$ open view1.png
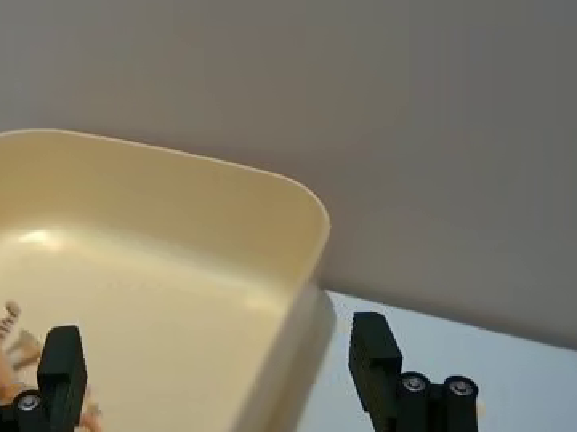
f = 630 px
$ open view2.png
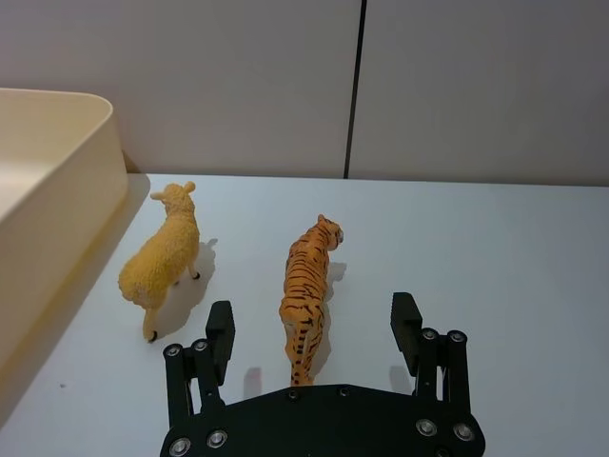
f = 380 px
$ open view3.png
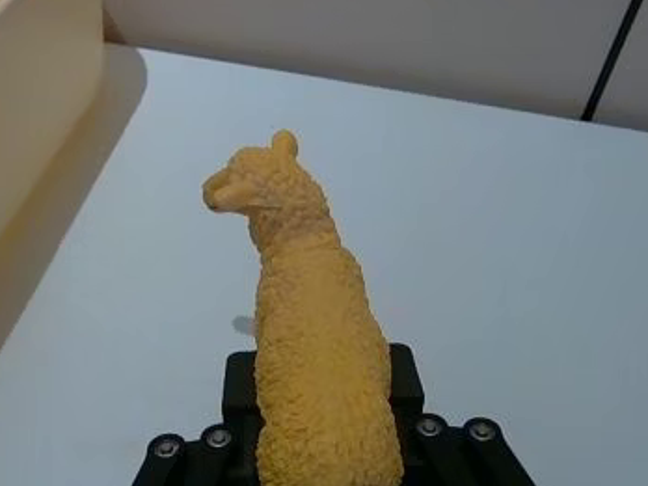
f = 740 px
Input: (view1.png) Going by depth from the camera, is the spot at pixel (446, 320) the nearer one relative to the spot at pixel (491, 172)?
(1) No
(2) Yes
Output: 1
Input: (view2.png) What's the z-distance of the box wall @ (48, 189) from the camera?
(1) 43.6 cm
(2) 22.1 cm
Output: 2
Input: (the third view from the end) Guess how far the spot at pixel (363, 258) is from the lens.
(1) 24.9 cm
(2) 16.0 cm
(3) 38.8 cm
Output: 3
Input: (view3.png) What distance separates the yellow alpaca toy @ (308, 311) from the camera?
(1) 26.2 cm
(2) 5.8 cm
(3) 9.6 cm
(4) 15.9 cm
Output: 4
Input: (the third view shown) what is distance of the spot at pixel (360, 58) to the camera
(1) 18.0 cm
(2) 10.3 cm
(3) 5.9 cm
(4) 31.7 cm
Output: 4
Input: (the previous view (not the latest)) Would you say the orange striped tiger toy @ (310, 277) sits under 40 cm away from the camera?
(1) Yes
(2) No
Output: 1
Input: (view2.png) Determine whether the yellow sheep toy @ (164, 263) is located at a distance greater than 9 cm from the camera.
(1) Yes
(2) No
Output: 1
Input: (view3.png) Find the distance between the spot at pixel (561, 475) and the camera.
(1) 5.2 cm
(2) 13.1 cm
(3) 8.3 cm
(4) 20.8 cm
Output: 4
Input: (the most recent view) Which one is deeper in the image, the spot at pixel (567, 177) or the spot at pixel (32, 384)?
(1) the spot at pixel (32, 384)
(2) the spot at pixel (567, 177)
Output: 2
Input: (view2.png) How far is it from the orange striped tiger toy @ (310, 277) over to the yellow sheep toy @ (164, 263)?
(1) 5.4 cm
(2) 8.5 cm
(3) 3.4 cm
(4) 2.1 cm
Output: 2
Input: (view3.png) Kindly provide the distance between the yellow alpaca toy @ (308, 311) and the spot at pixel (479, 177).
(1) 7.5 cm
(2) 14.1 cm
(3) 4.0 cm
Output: 2
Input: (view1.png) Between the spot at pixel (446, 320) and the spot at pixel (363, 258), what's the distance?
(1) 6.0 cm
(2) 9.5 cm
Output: 1
